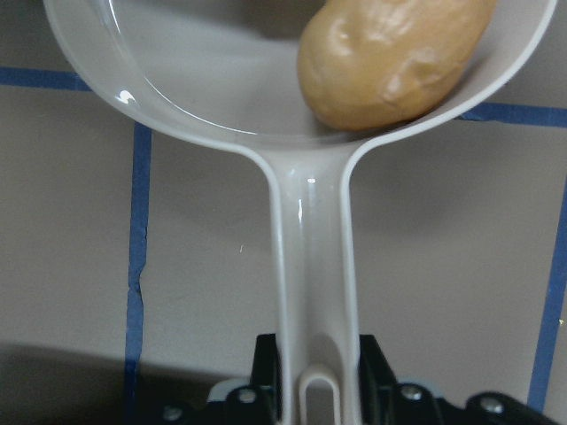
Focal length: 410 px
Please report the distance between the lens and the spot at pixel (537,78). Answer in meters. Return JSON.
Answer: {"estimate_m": 0.220}
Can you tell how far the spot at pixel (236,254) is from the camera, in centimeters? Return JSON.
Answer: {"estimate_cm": 24.0}
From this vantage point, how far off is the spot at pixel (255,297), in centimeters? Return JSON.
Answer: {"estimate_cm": 24.1}
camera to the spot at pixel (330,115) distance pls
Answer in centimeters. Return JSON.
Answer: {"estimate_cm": 18.2}
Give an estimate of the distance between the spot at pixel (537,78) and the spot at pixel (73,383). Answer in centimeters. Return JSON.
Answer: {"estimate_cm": 32.2}
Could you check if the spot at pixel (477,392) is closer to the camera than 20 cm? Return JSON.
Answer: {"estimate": false}
